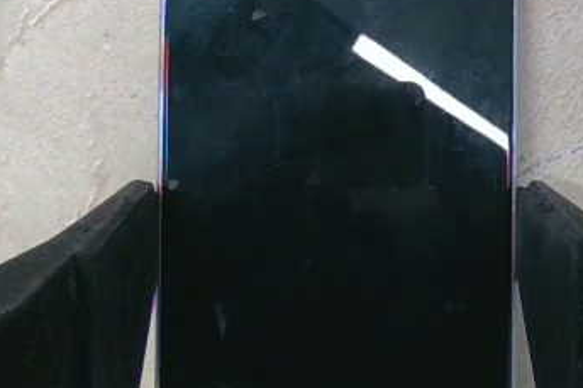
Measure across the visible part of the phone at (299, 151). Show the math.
Physical size ≈ 7.1 cm
Endpoints: (164, 149), (516, 156)
Size in pixels = √((516 - 164)² + (156 - 149)²) = 352 px
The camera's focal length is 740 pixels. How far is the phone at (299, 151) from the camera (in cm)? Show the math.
Distance from the camera = focal length · physical size / size in pixels = 740 · 7.1 / 352 = 14.9 cm
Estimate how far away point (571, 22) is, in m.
0.155
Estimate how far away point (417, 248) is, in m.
0.148
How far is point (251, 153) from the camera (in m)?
0.148
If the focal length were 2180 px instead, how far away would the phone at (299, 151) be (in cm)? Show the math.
Distance from the camera = focal length · physical size / size in pixels = 2180 · 7.1 / 352 = 44.0 cm
